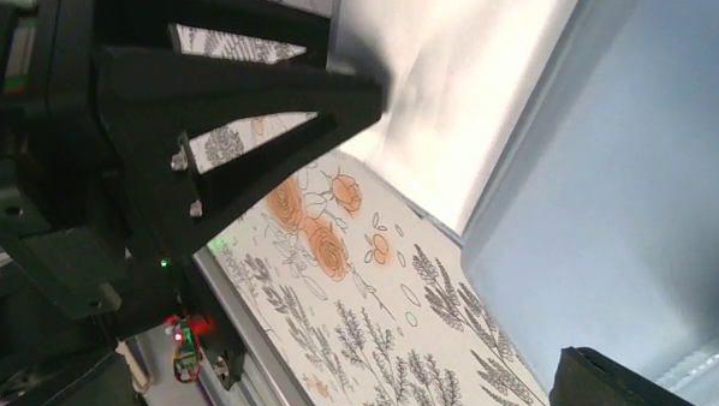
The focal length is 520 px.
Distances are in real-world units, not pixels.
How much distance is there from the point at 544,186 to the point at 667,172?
28mm

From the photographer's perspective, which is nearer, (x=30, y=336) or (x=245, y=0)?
(x=245, y=0)

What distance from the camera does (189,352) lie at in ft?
1.368

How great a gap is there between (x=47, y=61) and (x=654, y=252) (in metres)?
0.139

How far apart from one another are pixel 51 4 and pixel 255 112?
5.9cm

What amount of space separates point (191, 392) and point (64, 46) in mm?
480

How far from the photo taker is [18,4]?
10.1 centimetres

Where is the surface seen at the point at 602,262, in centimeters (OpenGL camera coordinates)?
(5.4, -1.3, -11.7)

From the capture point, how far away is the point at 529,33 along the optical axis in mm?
117

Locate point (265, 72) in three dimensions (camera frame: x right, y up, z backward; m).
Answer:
(-0.025, 0.034, -0.134)

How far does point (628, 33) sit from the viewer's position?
0.100 meters

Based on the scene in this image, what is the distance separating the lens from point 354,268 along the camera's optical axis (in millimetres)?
230

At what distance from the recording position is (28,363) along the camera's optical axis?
1.068ft

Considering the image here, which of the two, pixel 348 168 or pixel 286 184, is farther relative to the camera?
pixel 286 184

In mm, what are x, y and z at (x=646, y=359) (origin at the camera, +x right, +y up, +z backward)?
(62, -34, -115)

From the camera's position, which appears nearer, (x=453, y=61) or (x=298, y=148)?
(x=453, y=61)

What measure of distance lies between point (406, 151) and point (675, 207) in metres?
0.077

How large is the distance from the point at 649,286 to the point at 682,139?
32 millimetres

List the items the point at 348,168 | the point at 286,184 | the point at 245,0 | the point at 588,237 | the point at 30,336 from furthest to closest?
the point at 30,336, the point at 286,184, the point at 348,168, the point at 245,0, the point at 588,237

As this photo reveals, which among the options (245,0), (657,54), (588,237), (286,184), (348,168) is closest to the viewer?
(657,54)

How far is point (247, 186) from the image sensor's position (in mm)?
157

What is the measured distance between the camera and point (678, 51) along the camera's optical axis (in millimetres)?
95

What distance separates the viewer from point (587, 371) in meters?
0.087
